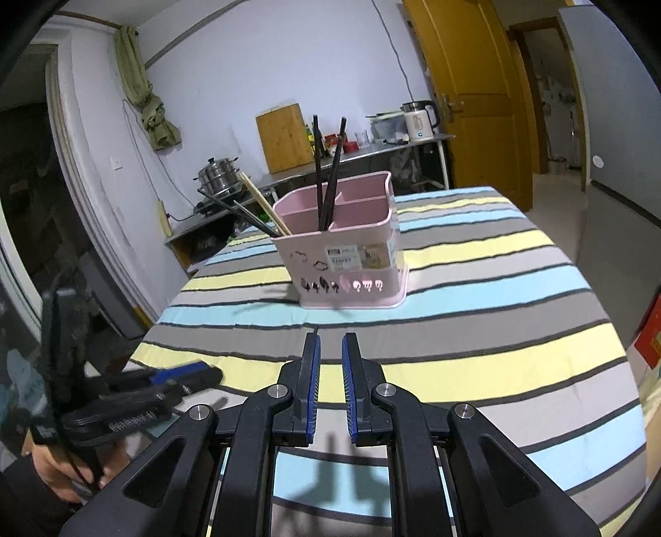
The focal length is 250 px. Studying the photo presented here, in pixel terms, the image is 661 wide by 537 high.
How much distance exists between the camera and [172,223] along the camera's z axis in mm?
1403

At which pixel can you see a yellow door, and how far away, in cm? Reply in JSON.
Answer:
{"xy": [475, 95], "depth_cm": 111.7}

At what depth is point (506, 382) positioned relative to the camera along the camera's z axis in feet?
0.553

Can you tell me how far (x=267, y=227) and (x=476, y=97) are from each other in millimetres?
1720

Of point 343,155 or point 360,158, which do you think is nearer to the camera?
point 360,158

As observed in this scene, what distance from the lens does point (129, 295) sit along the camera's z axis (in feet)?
3.751

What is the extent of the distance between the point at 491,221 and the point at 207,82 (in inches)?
74.91

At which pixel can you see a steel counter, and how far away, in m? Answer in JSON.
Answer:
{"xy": [372, 153], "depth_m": 1.239}

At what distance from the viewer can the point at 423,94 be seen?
140.8 centimetres

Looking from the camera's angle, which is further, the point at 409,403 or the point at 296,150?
the point at 296,150

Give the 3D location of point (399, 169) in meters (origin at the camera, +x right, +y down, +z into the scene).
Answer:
(0.479, -0.730, 1.573)

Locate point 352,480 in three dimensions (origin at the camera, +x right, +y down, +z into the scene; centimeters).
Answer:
(1.9, 15.8, 15.1)

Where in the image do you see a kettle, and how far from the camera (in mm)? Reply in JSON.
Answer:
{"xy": [419, 120], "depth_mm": 1137}

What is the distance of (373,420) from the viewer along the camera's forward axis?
68 millimetres

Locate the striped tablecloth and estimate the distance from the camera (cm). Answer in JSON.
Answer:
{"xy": [475, 331], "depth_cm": 22.4}

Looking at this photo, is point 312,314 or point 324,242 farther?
point 312,314

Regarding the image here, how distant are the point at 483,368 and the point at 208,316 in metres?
0.411

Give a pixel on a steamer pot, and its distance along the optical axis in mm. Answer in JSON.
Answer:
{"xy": [217, 176], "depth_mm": 1317}

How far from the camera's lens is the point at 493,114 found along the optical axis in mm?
1180

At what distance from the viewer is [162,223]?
1.291 meters

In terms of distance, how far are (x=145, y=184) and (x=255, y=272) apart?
1338 mm

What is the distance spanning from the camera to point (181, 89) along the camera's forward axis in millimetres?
1212

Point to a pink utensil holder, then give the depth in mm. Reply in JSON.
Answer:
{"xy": [347, 256], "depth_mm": 278}
